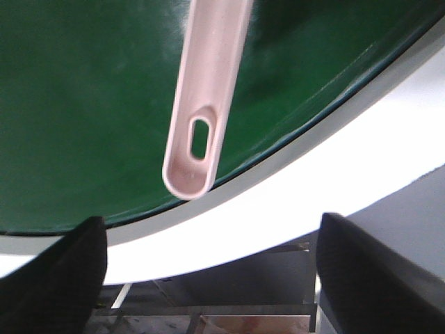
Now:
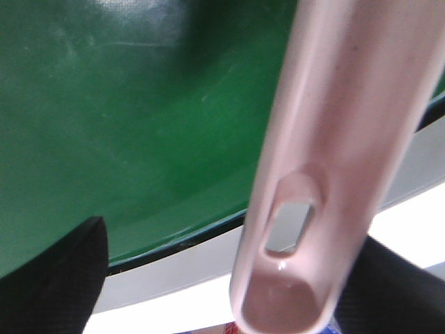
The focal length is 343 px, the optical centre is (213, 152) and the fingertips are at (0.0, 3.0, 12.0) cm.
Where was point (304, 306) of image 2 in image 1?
[200, 182]
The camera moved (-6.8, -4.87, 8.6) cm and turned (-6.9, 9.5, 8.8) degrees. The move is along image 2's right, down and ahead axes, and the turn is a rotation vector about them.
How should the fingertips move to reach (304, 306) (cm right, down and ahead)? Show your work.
Same point in image 1: (200, 182)
Lens distortion: small
Without the rotation = (200, 182) rotated by (6.9, -9.5, -8.8) degrees = (144, 147)
Disparity in x = 144 - 304 = -160 px
Pixels from centre = 144 - 213 = -69 px
Depth = (focal length * move right - pixels from centre * move ahead) / disparity = (343 * (-6.8) - (-69) * 8.6) / (-160) = (-2332.4 - (-593.4)) / (-160) = -1739 / (-160) = 10.9 cm
Right of the camera = (x - centre x) * depth / focal length = (304 - 213) * 10.9 / 343 = 2.9 cm
Down from the camera = (y - centre y) * depth / focal length = (306 - 152) * 10.9 / 343 = 4.9 cm
From the fingertips = (right, down, depth) - fingertips = (2.9, 4.9, 10.9) - (0.0, 3.0, 12.0) = (2.9, 1.9, -1.1) cm
If I closed now, would that point be between the fingertips? maybe
